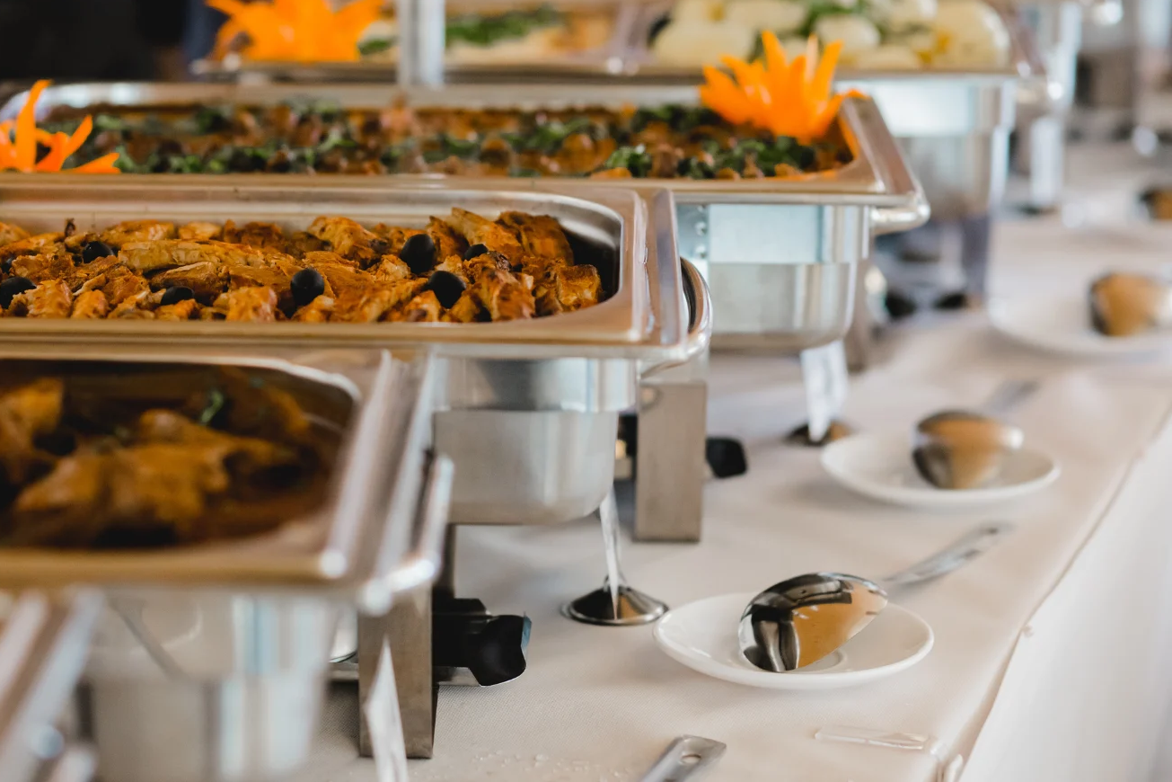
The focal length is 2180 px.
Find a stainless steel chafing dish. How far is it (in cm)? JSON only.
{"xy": [719, 224], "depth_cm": 121.1}
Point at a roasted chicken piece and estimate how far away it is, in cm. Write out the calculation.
Pixel: (144, 487)
Edges: (14, 521), (295, 453)
Size in pixels = √((295 - 14)² + (521 - 453)²) = 289 px
Physical size ≈ 11.1 cm
Distance = focal length · physical size / size in pixels = 2180 · 11.1 / 289 = 83.7 cm
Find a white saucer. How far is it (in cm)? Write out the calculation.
Pixel: (841, 669)
Edges: (654, 640), (927, 654)
Size in pixels = √((927 - 654)² + (654 - 640)²) = 273 px
Physical size ≈ 13.3 cm
Distance = focal length · physical size / size in pixels = 2180 · 13.3 / 273 = 106.2 cm
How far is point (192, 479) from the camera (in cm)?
84.2
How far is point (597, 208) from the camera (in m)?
1.16
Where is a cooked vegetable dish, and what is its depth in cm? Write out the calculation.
Pixel: (446, 142)
Edges: (44, 124), (849, 153)
Size in pixels = √((849 - 44)² + (153 - 124)²) = 806 px
Physical size ≈ 51.8 cm
Distance = focal length · physical size / size in pixels = 2180 · 51.8 / 806 = 140.1 cm
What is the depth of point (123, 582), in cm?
77.8
